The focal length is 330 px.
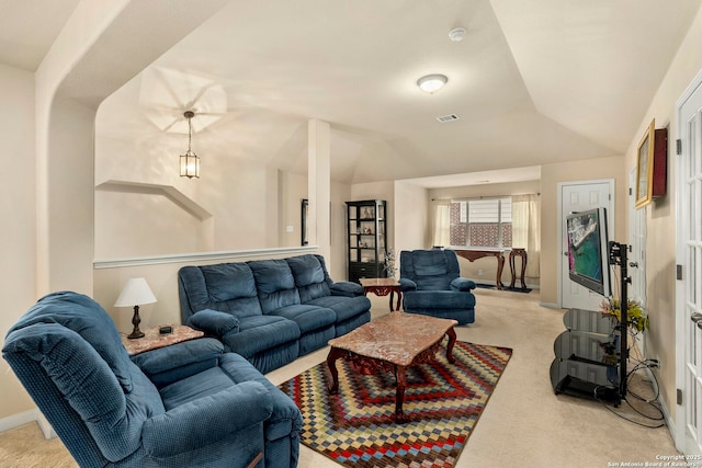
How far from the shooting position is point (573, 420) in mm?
2148

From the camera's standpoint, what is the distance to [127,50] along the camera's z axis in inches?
64.0

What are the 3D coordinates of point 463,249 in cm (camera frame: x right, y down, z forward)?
(250, 34, 733)

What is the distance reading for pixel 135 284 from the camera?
7.70ft

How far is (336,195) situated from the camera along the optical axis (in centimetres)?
685

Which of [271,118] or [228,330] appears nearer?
[228,330]

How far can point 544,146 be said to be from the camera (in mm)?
4887

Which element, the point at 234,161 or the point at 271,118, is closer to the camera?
the point at 271,118

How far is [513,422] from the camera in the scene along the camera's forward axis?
6.96ft

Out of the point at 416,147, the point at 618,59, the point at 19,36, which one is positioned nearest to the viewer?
the point at 19,36

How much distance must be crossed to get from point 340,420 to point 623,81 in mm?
3284

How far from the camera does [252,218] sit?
5301 millimetres

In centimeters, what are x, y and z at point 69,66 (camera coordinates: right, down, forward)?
(-151, -90, 177)

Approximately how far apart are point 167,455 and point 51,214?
1.73m

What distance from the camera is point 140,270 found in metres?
2.76

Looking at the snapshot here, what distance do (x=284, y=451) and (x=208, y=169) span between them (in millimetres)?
4294

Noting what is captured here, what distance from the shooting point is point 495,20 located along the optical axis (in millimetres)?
2387

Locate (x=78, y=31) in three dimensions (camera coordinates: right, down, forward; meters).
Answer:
(-1.41, -1.05, 1.71)

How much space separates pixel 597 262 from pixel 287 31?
2851 millimetres

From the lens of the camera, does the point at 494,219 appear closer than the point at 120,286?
No

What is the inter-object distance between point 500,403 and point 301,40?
3.08 m

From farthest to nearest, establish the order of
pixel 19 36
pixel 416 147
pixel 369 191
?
pixel 369 191 → pixel 416 147 → pixel 19 36

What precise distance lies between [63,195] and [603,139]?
5.61 m
